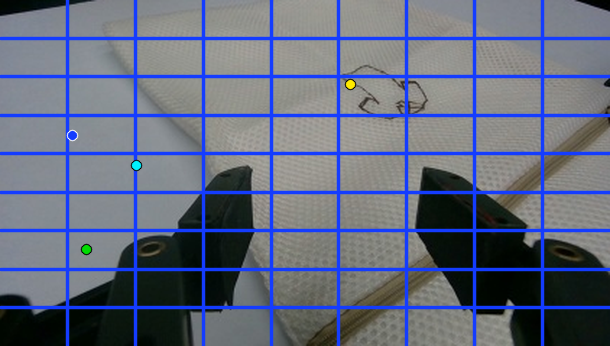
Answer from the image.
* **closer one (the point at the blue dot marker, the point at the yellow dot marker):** the point at the blue dot marker
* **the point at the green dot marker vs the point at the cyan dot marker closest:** the point at the green dot marker
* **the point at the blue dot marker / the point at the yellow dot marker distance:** 19.5 cm
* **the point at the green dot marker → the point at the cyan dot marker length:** 5.5 cm
